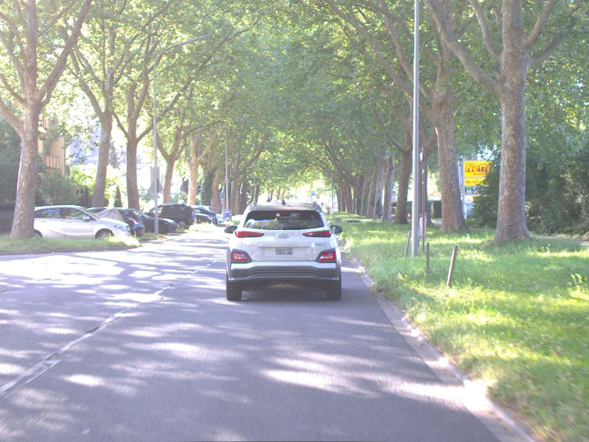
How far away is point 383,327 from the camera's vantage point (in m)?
15.4

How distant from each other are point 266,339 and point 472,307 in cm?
293

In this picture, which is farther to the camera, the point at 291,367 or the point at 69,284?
the point at 69,284

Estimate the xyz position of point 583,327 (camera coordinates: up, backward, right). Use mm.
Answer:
(-1088, -13021, 2970)

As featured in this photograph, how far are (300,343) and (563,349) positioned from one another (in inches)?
122

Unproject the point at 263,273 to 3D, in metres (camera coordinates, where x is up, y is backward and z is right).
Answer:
(-0.78, -18.79, -0.46)

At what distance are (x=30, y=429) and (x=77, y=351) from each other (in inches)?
173

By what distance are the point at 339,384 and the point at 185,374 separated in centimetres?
155

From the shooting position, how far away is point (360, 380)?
10.8 meters

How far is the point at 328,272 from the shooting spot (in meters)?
18.7

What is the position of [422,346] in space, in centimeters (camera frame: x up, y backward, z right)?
(-132, -1349, 137)

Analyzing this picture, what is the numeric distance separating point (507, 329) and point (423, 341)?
4.15 ft

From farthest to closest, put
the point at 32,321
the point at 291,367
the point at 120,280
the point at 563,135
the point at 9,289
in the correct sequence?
the point at 563,135 > the point at 120,280 > the point at 9,289 > the point at 32,321 > the point at 291,367

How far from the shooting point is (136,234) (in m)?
46.1

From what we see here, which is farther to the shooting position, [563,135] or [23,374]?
[563,135]

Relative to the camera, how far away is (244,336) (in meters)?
14.0

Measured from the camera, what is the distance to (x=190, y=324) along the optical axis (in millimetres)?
15606

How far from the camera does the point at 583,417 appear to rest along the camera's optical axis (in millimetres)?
7978

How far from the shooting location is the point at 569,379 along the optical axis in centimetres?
955

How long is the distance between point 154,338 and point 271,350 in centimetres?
172

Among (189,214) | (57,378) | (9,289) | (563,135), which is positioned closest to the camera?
(57,378)

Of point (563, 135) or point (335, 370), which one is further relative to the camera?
point (563, 135)

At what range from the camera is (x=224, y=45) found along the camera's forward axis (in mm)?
70428
